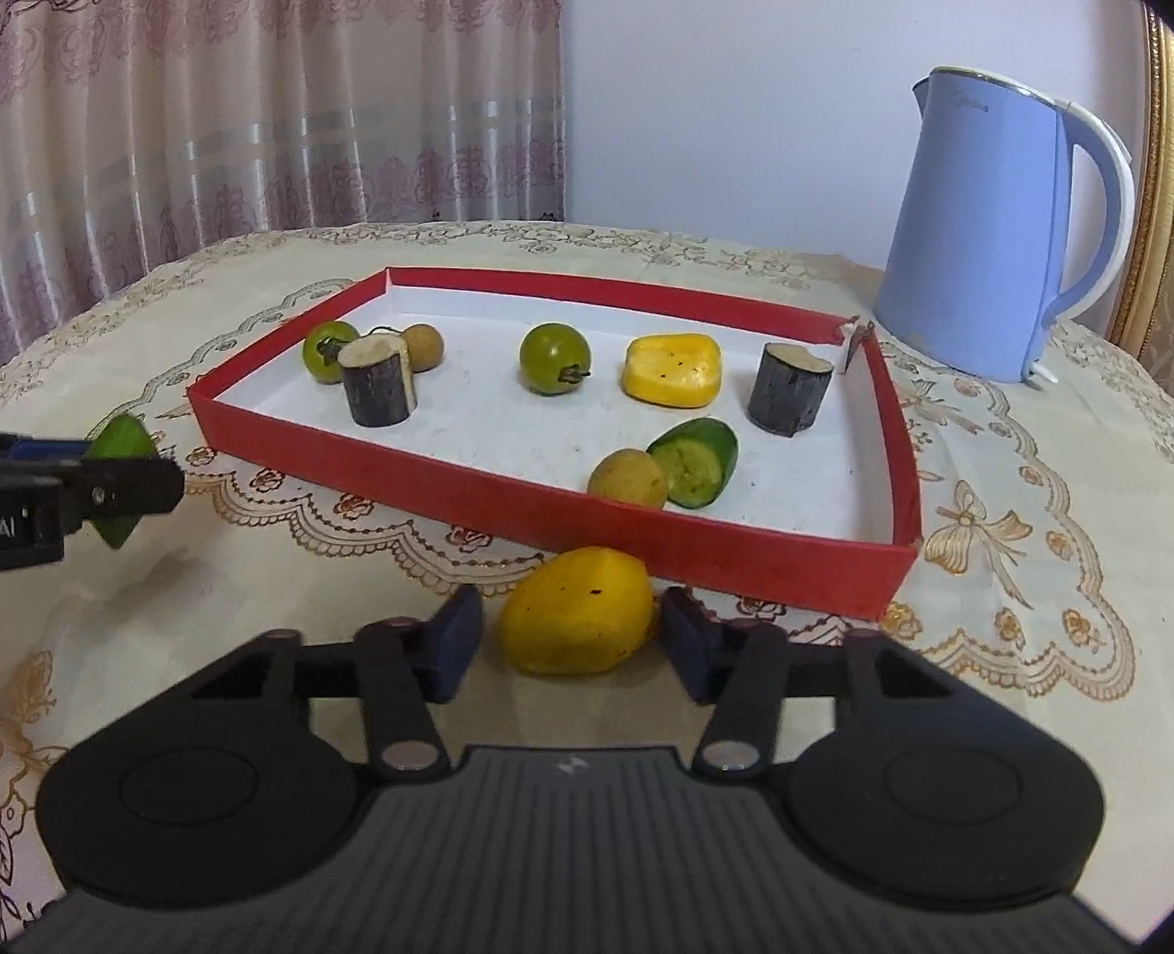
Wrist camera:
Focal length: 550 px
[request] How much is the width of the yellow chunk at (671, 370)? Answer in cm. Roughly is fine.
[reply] 5cm
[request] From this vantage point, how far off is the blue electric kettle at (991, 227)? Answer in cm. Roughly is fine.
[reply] 27cm
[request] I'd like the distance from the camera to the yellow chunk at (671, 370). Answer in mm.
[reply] 254mm
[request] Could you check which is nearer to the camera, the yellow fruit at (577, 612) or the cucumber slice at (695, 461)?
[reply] The yellow fruit
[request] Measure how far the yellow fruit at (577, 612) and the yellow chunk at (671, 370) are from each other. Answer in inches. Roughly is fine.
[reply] 6in
